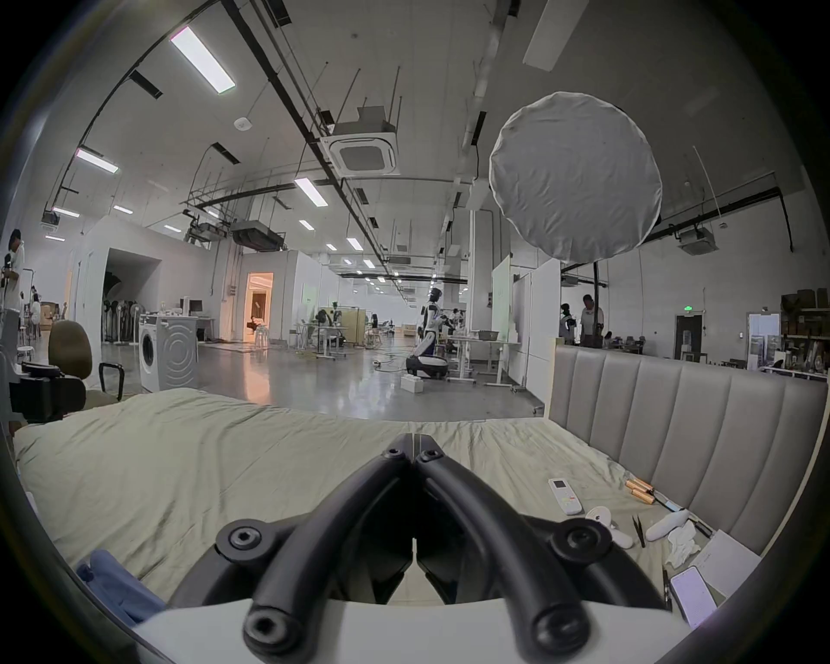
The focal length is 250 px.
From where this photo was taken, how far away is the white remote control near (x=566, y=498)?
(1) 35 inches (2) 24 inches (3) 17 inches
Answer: 3
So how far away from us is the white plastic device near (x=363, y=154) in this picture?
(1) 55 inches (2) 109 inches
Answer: 2
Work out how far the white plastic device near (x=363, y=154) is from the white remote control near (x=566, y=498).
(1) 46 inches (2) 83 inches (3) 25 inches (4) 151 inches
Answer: 4
